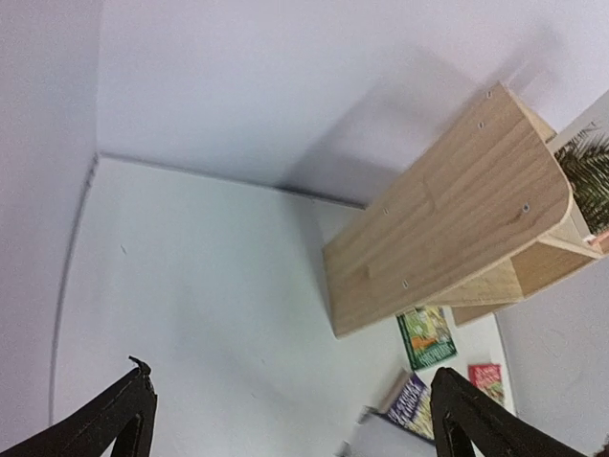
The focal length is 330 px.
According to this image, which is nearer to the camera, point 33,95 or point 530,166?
point 33,95

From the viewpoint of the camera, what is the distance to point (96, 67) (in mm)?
400

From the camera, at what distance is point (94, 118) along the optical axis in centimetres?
48.2

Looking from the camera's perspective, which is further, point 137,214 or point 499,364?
point 499,364

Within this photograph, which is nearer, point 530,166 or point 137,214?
point 530,166

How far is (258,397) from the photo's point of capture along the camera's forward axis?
19.04 inches

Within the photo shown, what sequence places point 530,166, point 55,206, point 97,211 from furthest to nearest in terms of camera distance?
point 97,211 > point 55,206 > point 530,166

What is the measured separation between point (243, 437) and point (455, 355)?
1.695 ft

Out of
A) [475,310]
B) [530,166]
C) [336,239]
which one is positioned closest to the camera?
[530,166]

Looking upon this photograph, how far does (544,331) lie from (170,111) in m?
1.11

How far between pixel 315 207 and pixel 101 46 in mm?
555

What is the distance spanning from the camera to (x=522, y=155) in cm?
31.3

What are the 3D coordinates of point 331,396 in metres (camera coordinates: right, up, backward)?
(0.051, -0.305, -0.541)

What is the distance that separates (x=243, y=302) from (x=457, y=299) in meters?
0.37

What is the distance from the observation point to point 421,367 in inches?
25.13

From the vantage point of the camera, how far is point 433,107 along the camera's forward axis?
1.967 ft

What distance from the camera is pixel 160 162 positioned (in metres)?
0.62

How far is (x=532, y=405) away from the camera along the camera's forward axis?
0.73 meters

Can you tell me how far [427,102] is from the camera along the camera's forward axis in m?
0.58

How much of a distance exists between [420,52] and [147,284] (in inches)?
23.96

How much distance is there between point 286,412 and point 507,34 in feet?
2.55

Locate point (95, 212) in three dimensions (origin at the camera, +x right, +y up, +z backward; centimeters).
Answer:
(-37.4, 2.8, -50.2)

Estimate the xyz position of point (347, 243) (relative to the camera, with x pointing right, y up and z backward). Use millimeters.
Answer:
(81, -29, -620)
